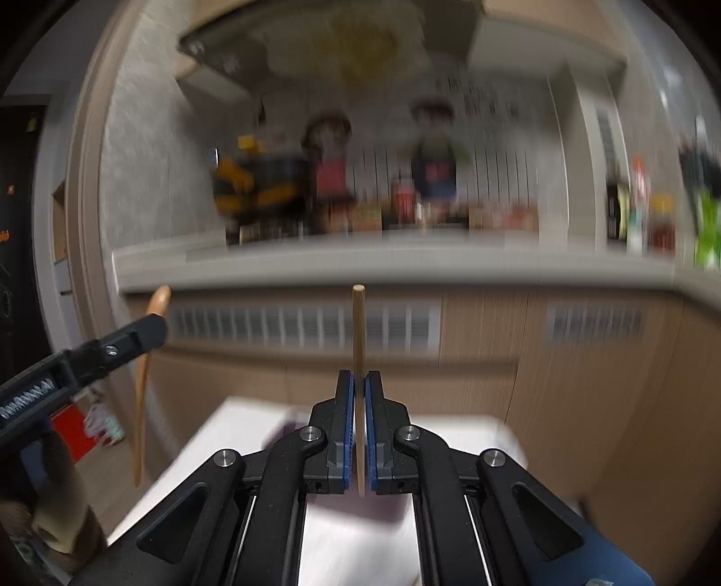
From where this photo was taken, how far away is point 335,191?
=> 94.2 centimeters.
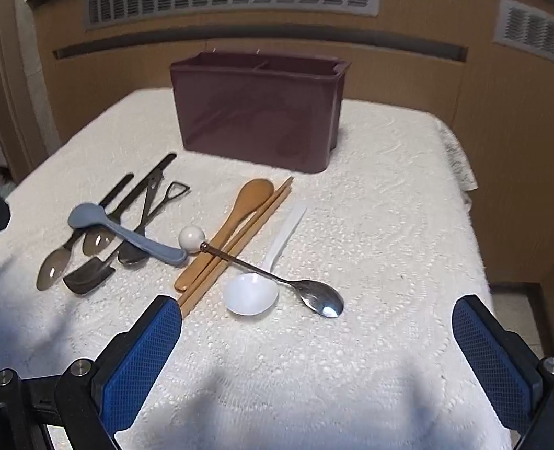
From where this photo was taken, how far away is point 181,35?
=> 49.2 centimeters.
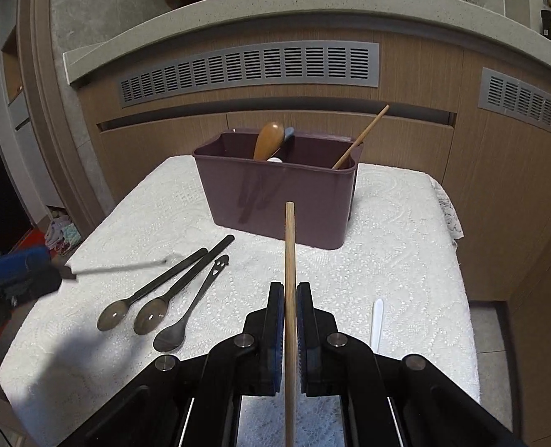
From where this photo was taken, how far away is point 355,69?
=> 35.4 centimeters.
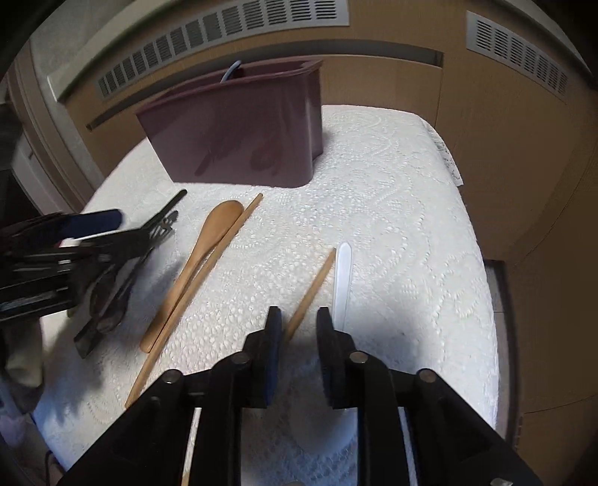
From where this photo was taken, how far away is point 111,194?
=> 26.8 centimeters.
